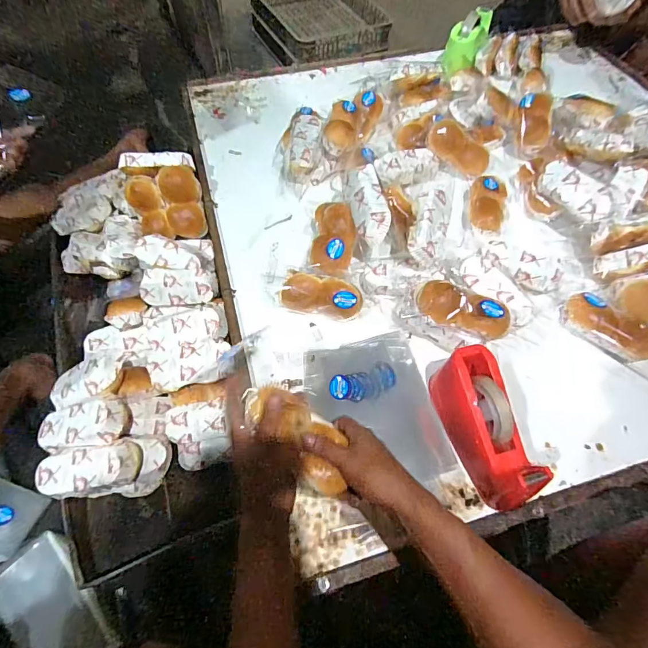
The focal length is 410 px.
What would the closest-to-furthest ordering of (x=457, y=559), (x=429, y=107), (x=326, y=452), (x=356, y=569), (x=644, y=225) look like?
(x=457, y=559)
(x=326, y=452)
(x=356, y=569)
(x=644, y=225)
(x=429, y=107)

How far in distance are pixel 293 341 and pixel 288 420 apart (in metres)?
0.242

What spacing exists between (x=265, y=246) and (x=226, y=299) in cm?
14.0

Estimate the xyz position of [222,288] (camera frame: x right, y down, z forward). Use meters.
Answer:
(-0.187, -0.066, 0.748)

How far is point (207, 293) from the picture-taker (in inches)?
29.67

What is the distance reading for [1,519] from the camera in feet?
2.661

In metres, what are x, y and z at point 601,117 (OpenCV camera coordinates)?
(0.600, -0.446, 0.883)

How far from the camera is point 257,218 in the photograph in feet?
2.767

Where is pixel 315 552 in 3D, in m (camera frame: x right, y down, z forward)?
(-0.011, 0.295, 0.527)

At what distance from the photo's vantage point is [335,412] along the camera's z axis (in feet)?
2.002

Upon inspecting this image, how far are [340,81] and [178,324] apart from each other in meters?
0.871

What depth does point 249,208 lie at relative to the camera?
2.820ft

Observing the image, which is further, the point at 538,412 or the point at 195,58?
the point at 195,58

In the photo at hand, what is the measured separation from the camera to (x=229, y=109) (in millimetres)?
1065

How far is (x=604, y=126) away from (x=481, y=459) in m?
0.786

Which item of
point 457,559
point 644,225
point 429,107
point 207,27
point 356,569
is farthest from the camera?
point 207,27

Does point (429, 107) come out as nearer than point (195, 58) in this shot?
Yes

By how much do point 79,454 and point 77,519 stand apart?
14.2 cm

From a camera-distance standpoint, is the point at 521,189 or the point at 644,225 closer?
the point at 644,225

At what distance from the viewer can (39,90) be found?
1.086 meters

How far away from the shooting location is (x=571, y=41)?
127.6cm

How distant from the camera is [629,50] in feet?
4.097

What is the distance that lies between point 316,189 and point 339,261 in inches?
9.57
